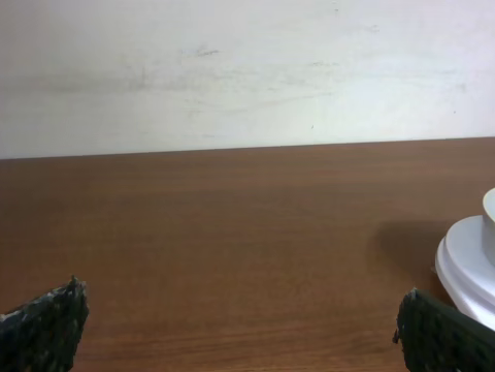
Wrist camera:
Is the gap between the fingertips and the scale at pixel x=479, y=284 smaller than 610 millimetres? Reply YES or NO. YES
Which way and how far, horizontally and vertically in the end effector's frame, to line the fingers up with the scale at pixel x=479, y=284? right by 191 millimetres, then down by 121 millimetres
